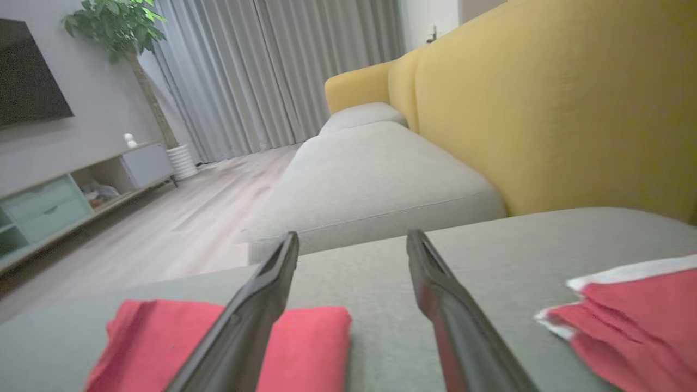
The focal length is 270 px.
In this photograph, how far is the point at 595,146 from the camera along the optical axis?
0.40 metres

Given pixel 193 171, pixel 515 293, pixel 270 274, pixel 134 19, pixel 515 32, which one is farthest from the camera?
pixel 193 171

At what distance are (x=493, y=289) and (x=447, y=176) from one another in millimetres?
389

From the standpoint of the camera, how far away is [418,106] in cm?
136.0

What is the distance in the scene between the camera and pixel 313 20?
9.927ft

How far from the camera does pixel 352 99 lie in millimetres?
2624

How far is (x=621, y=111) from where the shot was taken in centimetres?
37.6

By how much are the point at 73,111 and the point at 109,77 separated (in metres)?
0.63

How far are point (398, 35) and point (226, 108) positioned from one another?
2.31 metres

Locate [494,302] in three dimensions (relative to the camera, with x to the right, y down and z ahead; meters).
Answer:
(0.127, 0.075, 0.232)

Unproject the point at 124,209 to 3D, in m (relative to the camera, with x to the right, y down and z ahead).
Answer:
(-2.103, -0.074, 2.462)

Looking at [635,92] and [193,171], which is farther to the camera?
[193,171]

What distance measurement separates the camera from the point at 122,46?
8.185 ft

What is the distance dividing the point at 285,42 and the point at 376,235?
3443 mm

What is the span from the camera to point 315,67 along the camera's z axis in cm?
323.7

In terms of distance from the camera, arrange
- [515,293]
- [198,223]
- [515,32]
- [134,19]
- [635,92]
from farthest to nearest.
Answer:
1. [134,19]
2. [198,223]
3. [515,32]
4. [635,92]
5. [515,293]

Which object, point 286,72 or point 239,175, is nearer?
point 239,175

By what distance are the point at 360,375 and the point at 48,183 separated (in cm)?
244.5

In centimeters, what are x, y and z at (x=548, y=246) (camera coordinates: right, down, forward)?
(22.2, 3.3, 29.3)

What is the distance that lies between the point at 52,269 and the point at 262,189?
1.36 m

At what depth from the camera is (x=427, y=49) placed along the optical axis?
118.3 centimetres

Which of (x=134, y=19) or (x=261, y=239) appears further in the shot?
(x=134, y=19)

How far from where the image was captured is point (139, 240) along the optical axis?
5.360 ft
